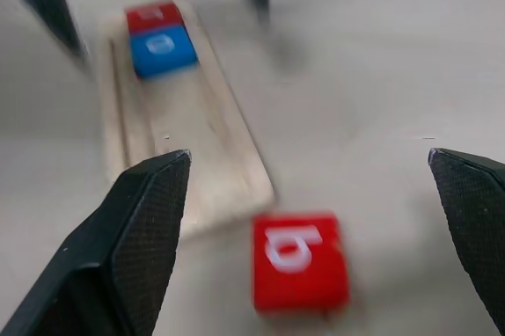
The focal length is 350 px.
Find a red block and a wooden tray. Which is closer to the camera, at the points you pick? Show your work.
Red block: pixel (300, 265), depth: about 11.0 cm
Wooden tray: pixel (182, 109), depth: about 16.9 cm
Depths: 11.0 < 16.9
Closer to the camera: red block
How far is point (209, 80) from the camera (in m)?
0.183
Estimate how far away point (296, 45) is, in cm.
20.3
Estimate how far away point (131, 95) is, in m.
0.176
